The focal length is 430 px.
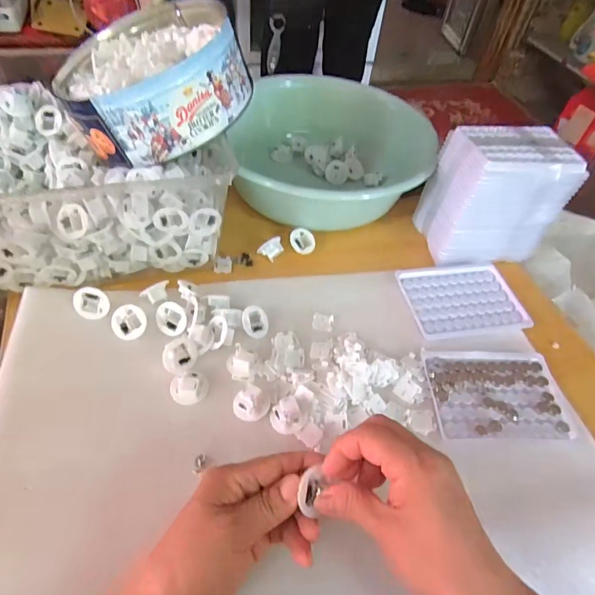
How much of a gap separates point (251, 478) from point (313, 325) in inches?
7.57

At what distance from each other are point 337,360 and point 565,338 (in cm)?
26.8

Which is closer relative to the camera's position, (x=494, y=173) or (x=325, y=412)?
(x=325, y=412)

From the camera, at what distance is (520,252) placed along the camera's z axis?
0.545m

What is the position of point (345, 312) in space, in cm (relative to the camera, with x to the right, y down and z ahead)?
(5.2, 1.6, 46.0)

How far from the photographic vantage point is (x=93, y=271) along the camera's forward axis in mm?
455

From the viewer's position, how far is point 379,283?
19.30 inches

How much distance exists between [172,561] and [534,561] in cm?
27.4

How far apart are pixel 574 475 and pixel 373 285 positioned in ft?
0.837

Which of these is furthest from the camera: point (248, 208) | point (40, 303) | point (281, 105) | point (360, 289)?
point (281, 105)

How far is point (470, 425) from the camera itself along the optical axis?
1.272ft

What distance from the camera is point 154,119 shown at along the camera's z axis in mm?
387

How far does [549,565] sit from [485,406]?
127 mm

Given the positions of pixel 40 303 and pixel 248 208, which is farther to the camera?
pixel 248 208

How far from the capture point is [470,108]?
7.923 feet

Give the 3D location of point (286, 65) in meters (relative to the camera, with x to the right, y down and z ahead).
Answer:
(-0.040, -0.860, 1.578)

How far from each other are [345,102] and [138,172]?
1.137 ft

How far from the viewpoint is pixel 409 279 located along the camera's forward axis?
498 mm

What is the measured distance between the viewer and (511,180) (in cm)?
44.3

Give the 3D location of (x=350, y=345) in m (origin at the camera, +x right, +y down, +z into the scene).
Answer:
(0.052, 0.047, 0.422)

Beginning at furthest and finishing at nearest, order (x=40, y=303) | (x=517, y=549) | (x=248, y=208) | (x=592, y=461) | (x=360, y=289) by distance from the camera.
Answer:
(x=248, y=208) > (x=360, y=289) > (x=40, y=303) > (x=592, y=461) > (x=517, y=549)

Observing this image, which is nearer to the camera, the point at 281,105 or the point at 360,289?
the point at 360,289

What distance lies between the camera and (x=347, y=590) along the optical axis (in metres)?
0.303
